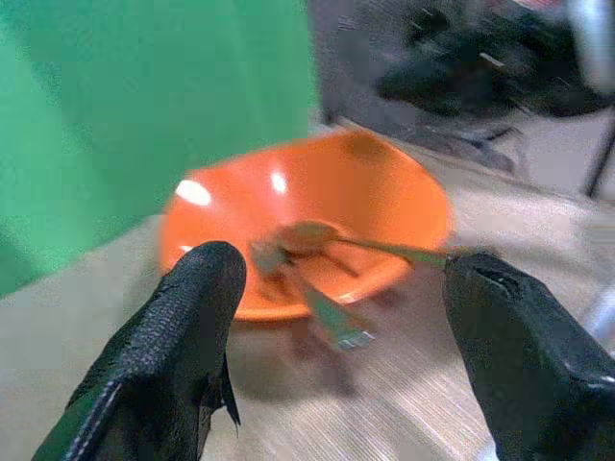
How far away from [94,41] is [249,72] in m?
0.14

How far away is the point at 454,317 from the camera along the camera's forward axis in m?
0.10

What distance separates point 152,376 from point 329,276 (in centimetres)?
24.2

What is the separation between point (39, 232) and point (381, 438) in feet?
1.03

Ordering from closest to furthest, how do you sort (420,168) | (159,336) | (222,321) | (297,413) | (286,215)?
(159,336) → (222,321) → (297,413) → (420,168) → (286,215)

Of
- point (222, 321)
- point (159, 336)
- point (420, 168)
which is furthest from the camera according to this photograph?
point (420, 168)

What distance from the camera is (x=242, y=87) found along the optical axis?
0.39 m

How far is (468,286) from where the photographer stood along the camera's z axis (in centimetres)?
8.6

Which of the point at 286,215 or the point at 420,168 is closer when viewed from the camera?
the point at 420,168

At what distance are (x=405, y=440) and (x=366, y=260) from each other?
129mm

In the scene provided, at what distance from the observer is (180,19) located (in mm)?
336

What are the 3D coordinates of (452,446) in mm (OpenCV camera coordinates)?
(74, 111, 199)

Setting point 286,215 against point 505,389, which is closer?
point 505,389

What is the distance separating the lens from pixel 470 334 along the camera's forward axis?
3.46 inches

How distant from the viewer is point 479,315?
83 millimetres

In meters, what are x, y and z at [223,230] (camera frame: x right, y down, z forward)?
(-0.069, 0.000, 0.318)

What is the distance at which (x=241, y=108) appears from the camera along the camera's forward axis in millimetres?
402

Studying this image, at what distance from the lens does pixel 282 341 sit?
0.26m

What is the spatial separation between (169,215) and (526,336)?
0.892 feet

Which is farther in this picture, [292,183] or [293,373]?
[292,183]

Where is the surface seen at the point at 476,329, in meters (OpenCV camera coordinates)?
(0.037, 0.022, 0.085)

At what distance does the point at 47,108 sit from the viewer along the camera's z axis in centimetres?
30.3

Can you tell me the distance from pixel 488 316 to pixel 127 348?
67 mm
